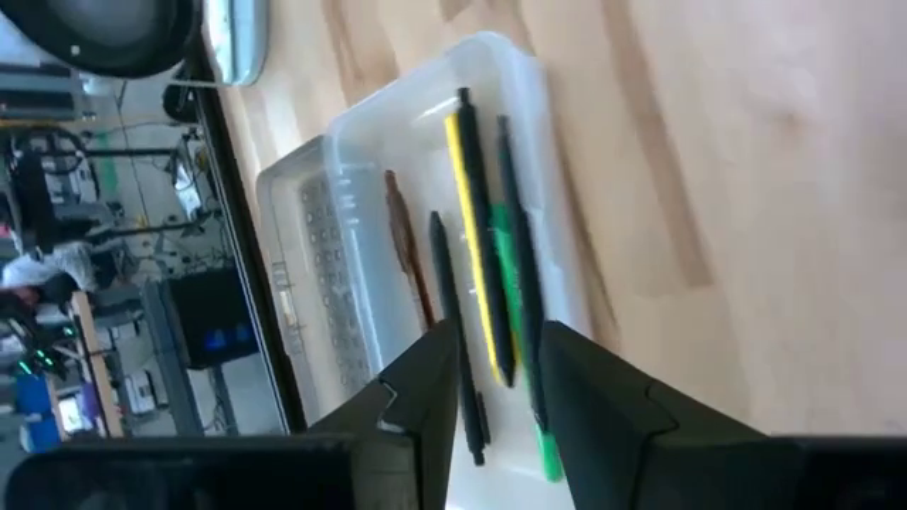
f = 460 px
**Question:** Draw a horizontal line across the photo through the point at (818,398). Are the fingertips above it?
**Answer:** yes

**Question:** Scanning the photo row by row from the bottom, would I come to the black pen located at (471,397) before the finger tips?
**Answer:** yes

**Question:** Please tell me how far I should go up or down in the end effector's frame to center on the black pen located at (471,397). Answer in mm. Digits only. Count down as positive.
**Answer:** 106

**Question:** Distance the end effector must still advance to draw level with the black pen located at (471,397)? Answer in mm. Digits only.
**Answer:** 120

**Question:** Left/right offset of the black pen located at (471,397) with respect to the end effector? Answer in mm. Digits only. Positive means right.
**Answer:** -3

